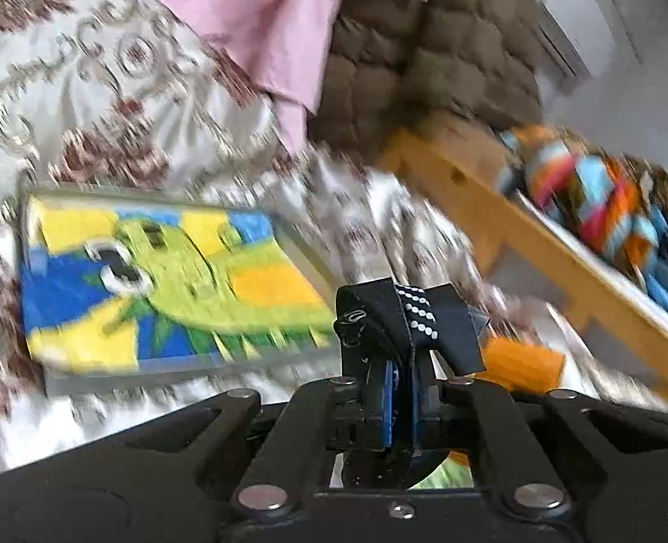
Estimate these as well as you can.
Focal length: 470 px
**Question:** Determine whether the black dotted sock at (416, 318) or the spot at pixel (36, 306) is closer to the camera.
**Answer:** black dotted sock at (416, 318)

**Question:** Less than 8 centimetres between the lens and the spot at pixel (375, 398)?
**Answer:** No.

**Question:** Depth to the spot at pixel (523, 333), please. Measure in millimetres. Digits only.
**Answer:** 554

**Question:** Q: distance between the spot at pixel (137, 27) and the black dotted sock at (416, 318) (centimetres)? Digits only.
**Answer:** 62.9

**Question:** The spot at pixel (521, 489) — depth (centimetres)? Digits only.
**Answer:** 5.9

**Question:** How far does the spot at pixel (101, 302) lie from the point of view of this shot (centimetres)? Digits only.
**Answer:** 40.0

